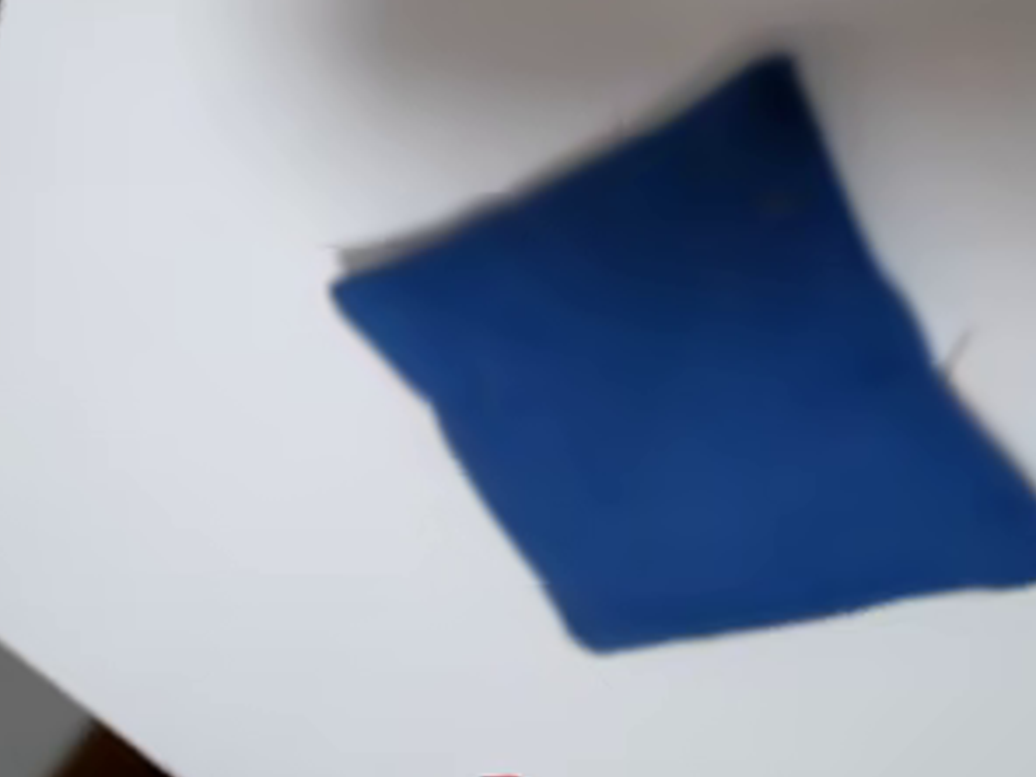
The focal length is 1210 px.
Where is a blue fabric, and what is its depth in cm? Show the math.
Location: (666, 358)
Edge pixels: (561, 178), (814, 614)
Apparent span = √((814 − 561)² + (614 − 178)²) = 504 px
Real span ≈ 10.4 cm
Depth = focal length × real span ÷ apparent span = 1210 × 10.4 ÷ 504 = 25.0 cm
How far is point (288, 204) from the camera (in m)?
0.28
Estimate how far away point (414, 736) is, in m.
0.33
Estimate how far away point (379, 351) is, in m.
0.28
